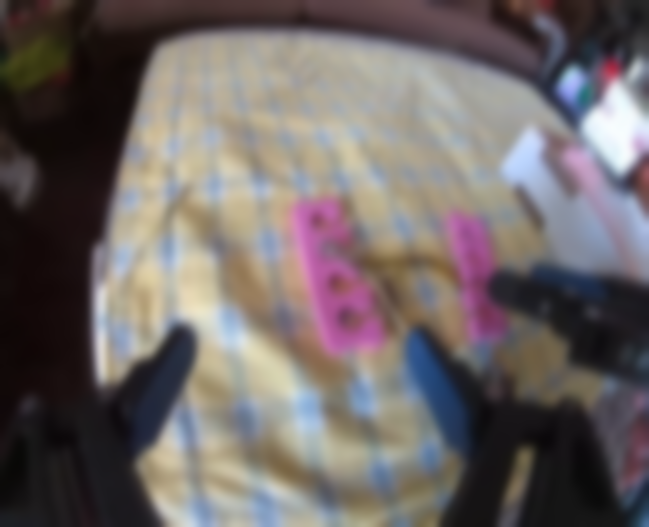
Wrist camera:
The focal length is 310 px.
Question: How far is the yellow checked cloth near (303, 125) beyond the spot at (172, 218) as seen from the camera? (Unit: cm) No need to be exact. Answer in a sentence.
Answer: Compared with the spot at (172, 218), the yellow checked cloth near (303, 125) is farther from the lens by 7 cm.

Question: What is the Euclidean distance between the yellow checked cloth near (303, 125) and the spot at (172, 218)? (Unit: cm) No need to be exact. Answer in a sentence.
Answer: A string stretched from the yellow checked cloth near (303, 125) to the spot at (172, 218) would measure 13 cm.

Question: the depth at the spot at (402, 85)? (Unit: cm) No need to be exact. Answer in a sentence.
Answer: The depth of the spot at (402, 85) is 31 cm.

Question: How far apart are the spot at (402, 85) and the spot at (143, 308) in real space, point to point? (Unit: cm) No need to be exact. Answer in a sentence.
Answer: The estimated distance from the spot at (143, 308) to the spot at (402, 85) is 34 cm.

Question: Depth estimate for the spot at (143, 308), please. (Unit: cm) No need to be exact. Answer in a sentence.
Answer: The spot at (143, 308) has a depth from the camera of 14 cm.

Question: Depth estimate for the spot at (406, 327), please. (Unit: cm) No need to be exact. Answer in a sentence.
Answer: The distance between the camera and the spot at (406, 327) comes out to 16 cm.

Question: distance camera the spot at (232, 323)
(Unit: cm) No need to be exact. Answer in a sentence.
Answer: In camera coordinates, the spot at (232, 323) has a depth of 14 cm.

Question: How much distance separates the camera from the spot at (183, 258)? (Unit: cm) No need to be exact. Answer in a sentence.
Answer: The camera is separated from the spot at (183, 258) by 15 cm.

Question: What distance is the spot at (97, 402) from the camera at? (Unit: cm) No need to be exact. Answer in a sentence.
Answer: From where the picture was taken, the spot at (97, 402) is about 6 cm away.

